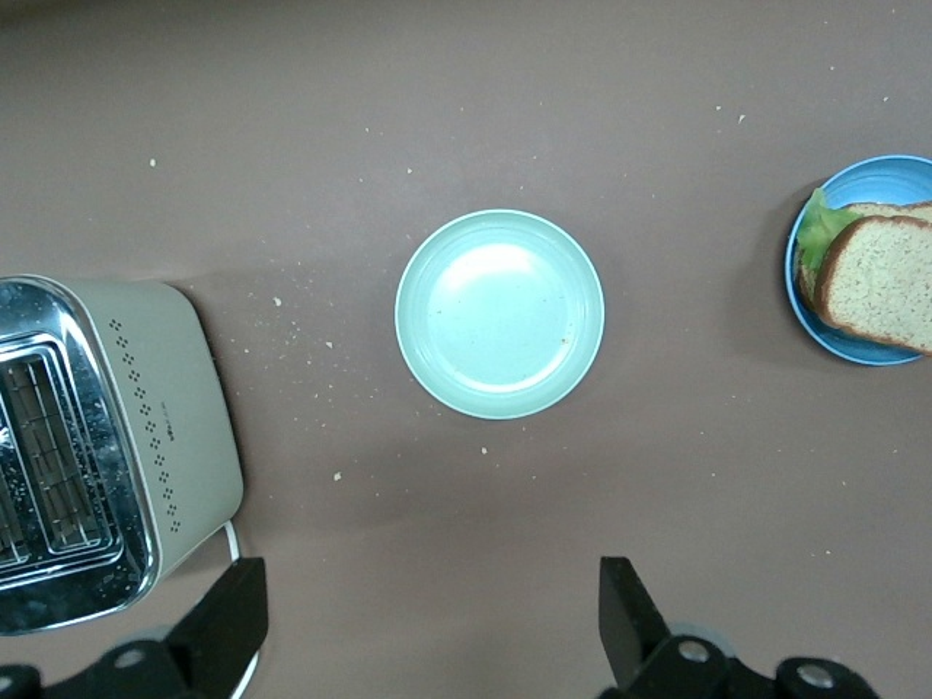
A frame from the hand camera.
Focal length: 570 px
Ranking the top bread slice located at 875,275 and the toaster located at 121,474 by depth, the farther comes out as the top bread slice.
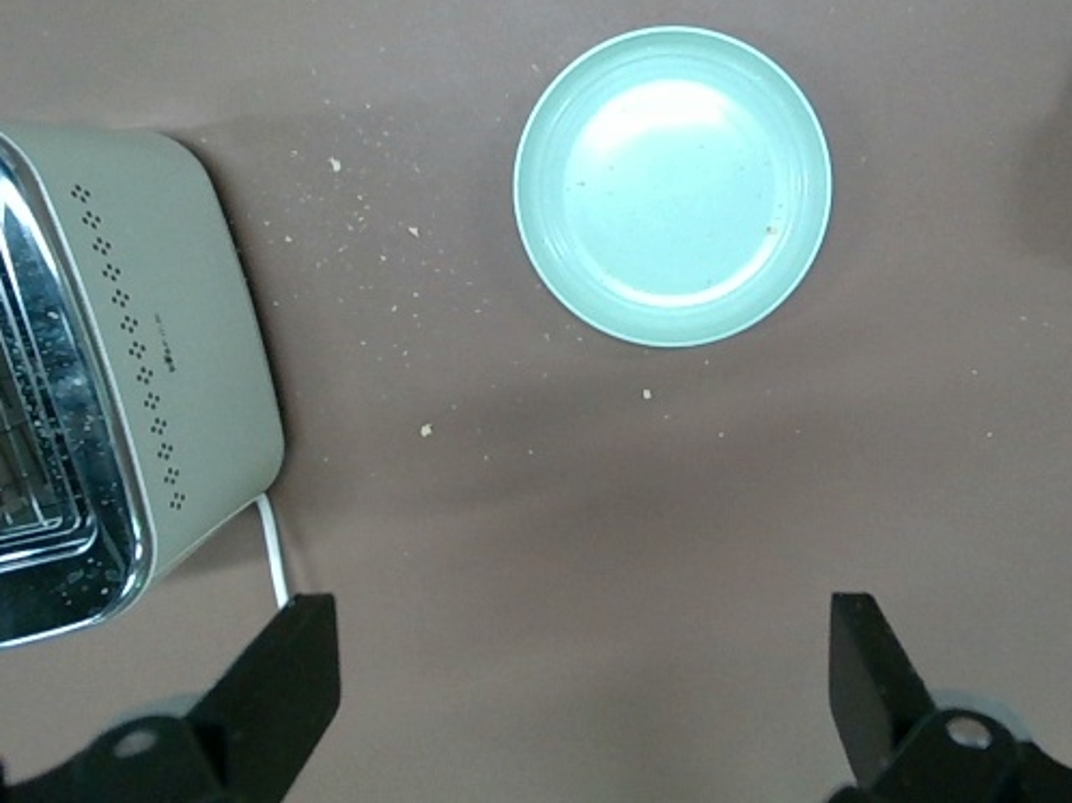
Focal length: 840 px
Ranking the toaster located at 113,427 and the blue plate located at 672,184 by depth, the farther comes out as the blue plate.
